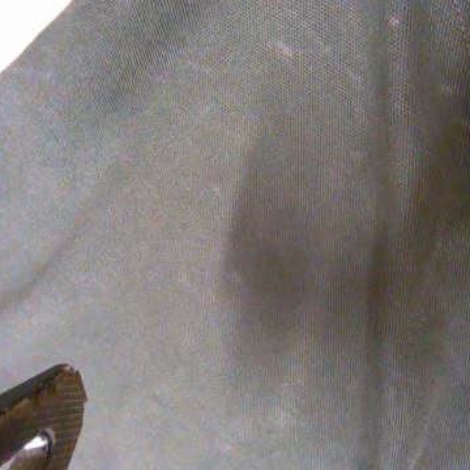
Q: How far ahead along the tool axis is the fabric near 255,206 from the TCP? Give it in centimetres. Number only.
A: 6.7
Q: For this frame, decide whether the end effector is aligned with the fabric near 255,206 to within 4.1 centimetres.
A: yep
